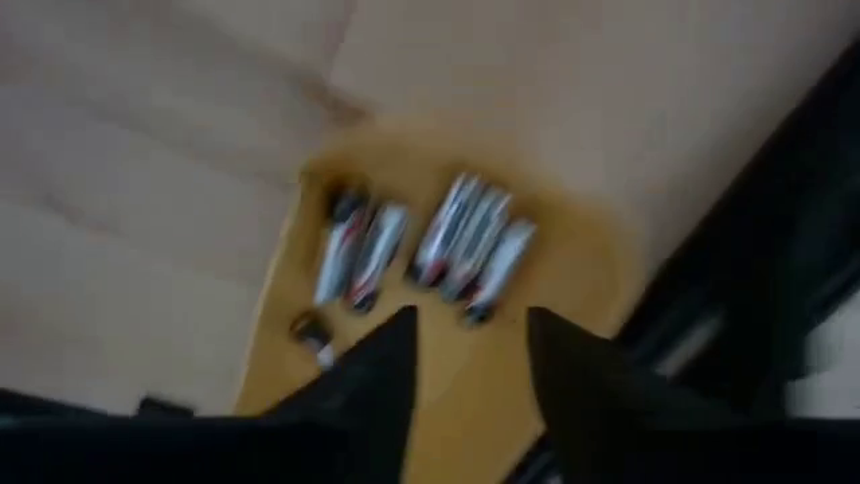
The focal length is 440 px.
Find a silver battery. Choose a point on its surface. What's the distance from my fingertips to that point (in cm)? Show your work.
Where the fingertips would meet: at (476, 319), depth ≈ 10.9 cm
Silver battery: at (488, 219), depth ≈ 17.4 cm
Forward = object depth − fingertip depth = 17.4 − 10.9 = 6.5 cm
Right of the fingertips ≈ 1.1 cm
Down from the fingertips ≈ -2.8 cm
Distance = √(forward² + right² + down²) = √(6.5² + 1.1² + (-2.8)²) = 7.2 cm
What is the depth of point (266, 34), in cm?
14.3
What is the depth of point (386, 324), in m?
0.09
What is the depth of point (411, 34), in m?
0.14
